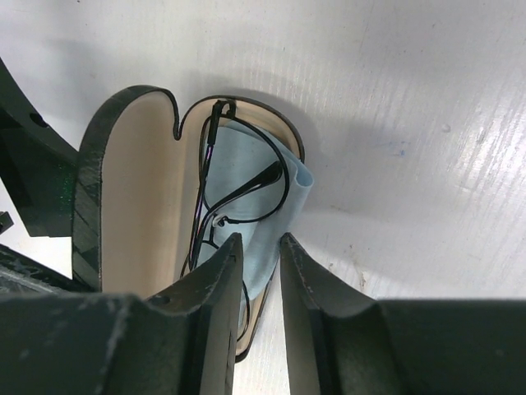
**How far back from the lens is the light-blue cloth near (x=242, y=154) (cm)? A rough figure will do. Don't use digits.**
fourteen centimetres

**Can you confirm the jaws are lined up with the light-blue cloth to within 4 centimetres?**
yes

